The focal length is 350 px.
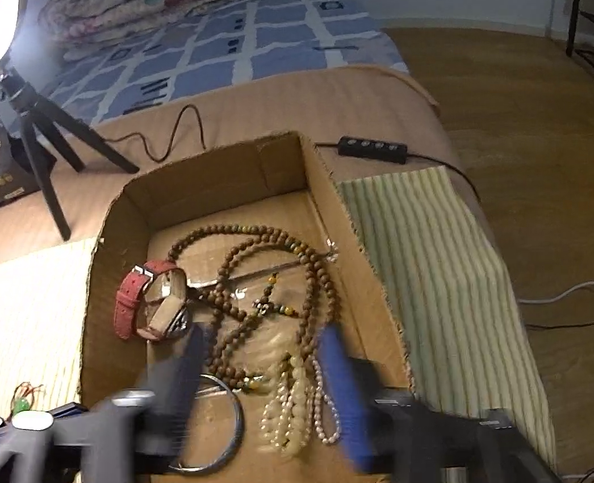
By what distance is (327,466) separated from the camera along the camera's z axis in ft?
0.566

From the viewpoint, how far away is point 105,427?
0.197 ft

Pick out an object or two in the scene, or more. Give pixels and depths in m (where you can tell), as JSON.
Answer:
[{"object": "cable switch", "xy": [371, 148]}, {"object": "red-strap watch", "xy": [153, 302]}, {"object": "silver bangle", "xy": [226, 427]}, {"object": "tripod", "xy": [19, 93], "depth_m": 0.255}]

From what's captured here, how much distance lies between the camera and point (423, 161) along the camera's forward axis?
1.063ft

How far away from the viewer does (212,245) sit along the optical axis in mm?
286

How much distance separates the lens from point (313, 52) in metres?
0.536

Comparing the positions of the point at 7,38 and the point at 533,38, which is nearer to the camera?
the point at 7,38

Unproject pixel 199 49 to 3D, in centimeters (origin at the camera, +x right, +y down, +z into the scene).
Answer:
(-20.3, -42.0, 65.8)

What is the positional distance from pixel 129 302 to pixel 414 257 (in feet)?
0.667

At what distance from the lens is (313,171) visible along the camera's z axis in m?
0.268

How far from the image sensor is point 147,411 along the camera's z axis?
68 mm

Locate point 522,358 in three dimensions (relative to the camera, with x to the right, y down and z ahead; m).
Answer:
(0.161, 0.081, 0.200)

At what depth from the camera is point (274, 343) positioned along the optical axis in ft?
0.748

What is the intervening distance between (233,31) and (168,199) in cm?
60.3

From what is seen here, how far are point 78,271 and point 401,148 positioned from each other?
345mm

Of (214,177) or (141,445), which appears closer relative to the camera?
(141,445)

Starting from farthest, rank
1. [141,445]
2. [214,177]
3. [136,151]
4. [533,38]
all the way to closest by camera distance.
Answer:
[533,38], [136,151], [214,177], [141,445]

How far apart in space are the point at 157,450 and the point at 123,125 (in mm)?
521
